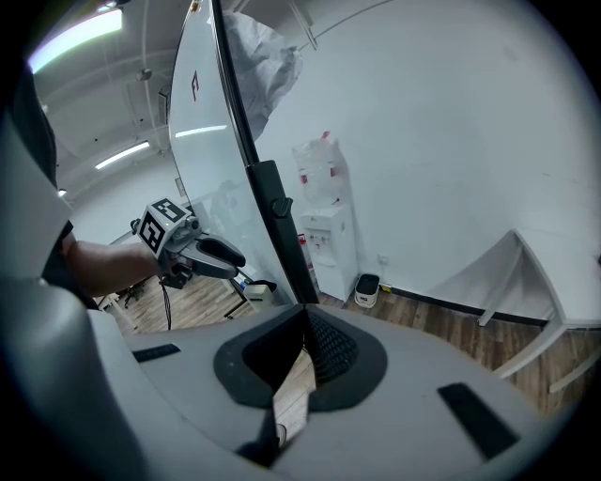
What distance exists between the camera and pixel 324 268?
1174mm

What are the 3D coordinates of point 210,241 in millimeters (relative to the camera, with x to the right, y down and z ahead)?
(-188, 10, 258)

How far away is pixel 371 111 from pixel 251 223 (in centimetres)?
97.8

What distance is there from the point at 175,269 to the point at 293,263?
224mm

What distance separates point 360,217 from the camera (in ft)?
3.41

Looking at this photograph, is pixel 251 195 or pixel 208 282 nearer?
pixel 251 195

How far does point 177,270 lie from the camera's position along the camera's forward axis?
8.23 inches

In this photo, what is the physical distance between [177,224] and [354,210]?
1.06 m

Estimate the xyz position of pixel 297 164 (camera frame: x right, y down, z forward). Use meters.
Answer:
(-0.042, -0.499, 0.916)

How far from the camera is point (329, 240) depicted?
99.6cm

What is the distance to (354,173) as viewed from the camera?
2.998 ft

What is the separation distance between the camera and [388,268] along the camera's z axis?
1.05m

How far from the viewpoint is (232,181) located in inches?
8.94

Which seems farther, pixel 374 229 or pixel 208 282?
pixel 208 282

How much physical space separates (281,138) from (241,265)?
1295 millimetres

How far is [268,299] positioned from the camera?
27.4 cm

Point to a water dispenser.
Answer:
(324, 236)

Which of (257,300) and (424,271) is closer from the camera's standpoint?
(257,300)
